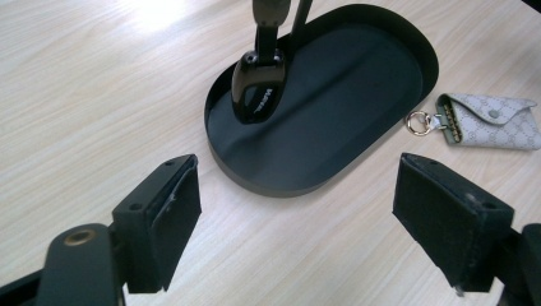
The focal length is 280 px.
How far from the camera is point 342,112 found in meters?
0.313

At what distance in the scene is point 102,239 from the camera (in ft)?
0.202

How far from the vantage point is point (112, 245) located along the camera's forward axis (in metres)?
0.063

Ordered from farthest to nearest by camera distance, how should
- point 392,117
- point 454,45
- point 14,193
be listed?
1. point 454,45
2. point 392,117
3. point 14,193

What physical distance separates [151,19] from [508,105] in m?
0.431

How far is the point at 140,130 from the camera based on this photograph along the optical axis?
10.86 inches

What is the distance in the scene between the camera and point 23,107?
0.889 feet

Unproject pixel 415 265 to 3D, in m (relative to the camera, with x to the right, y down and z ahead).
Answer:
(0.135, 0.105, 0.257)

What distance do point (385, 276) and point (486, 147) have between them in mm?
197

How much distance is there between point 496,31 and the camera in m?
0.407

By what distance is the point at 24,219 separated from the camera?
232 mm

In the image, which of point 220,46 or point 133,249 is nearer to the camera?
point 133,249

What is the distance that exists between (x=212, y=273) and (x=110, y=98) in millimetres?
204

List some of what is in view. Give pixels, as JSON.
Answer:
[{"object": "rack", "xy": [274, 14]}]

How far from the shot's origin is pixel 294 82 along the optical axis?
32.1 cm

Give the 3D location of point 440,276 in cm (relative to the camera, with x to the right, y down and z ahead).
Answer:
(15.8, 11.5, 25.6)

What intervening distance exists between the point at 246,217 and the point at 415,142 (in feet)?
0.676

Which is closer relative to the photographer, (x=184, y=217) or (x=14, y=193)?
(x=184, y=217)
